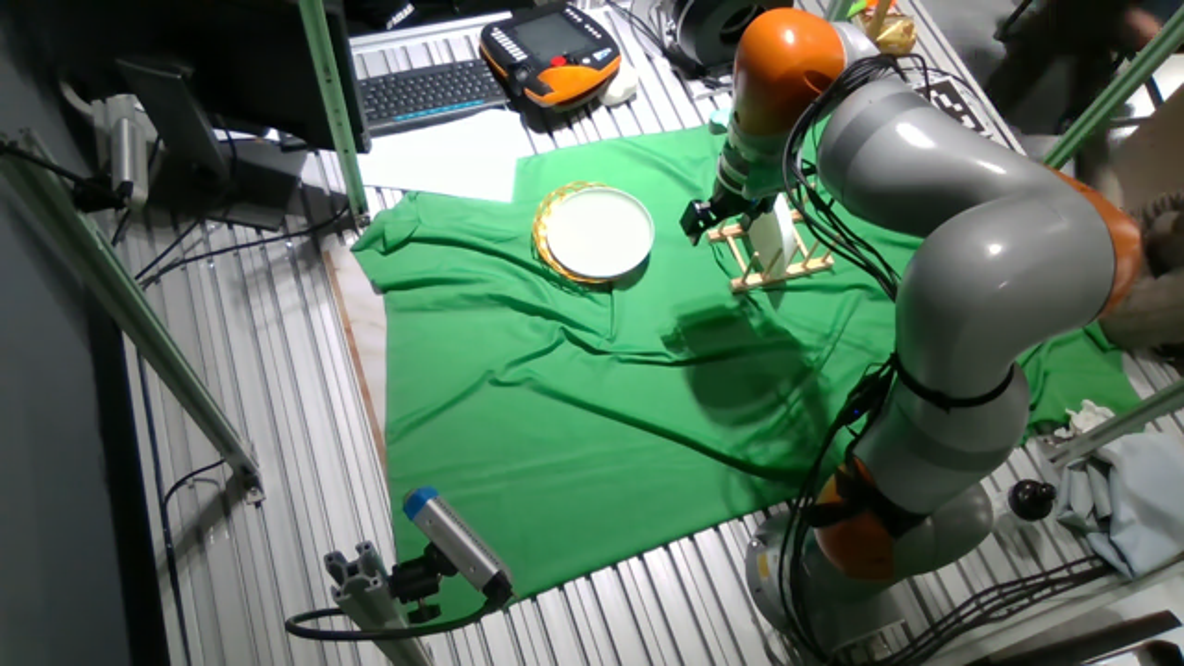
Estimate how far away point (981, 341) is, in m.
0.71
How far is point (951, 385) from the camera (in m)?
0.77
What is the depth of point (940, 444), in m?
0.84
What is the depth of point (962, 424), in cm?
81.1
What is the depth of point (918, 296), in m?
0.73
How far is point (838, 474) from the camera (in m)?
0.97
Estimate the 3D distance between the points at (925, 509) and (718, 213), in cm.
53.9
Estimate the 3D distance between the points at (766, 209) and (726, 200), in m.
0.12
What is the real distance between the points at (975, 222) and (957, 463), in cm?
26.2
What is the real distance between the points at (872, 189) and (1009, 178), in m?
0.12
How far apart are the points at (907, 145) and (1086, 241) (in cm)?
19.1
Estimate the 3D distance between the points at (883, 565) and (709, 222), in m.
0.55
